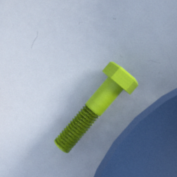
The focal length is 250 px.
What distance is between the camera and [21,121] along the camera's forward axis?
0.508ft

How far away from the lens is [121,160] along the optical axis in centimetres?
13.4

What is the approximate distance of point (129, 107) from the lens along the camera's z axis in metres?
0.16

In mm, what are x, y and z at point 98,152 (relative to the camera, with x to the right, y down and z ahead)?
(6, 41, 158)

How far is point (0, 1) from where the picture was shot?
14.7cm

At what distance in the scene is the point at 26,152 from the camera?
0.514ft

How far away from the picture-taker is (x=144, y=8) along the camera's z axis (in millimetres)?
150

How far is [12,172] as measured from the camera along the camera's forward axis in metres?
0.16

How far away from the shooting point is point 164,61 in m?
0.15

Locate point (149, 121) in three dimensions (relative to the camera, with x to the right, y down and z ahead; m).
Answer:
(0.031, 0.017, 0.128)
